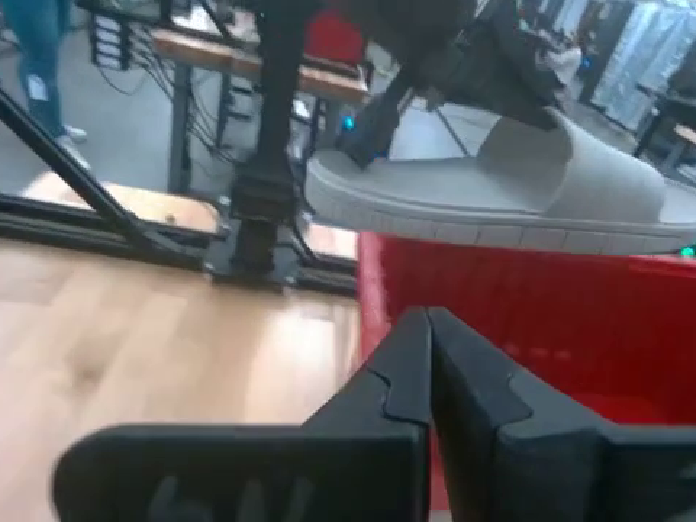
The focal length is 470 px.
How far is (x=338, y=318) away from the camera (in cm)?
64.5

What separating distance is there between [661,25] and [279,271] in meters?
5.230

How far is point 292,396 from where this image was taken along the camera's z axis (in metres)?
0.520

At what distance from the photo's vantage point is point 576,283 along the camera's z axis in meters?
0.491

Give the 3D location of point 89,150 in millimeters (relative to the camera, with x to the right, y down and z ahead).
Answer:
(-1427, -613, 2665)

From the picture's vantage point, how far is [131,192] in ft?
2.525

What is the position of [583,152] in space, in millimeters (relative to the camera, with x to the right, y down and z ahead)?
(129, -59, 250)

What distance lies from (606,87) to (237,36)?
438.2cm

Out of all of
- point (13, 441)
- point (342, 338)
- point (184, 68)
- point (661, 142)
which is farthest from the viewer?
point (661, 142)

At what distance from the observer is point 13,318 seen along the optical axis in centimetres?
52.1

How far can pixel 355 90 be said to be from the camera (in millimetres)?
1800

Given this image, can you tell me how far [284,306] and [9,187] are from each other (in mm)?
413

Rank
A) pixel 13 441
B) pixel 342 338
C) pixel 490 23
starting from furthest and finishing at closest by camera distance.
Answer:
pixel 342 338 > pixel 13 441 > pixel 490 23

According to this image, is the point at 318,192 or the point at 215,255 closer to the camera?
the point at 318,192

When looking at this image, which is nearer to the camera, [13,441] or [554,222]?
[554,222]

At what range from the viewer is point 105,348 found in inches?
20.26

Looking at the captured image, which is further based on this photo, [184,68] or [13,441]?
[184,68]

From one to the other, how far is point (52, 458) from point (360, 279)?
11.85 inches

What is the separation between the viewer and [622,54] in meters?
4.618

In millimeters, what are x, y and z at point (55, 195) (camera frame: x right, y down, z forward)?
(-422, -95, 700)

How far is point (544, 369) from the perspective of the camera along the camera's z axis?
555mm

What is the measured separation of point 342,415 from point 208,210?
75.9 centimetres

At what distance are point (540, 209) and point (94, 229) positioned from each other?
598mm
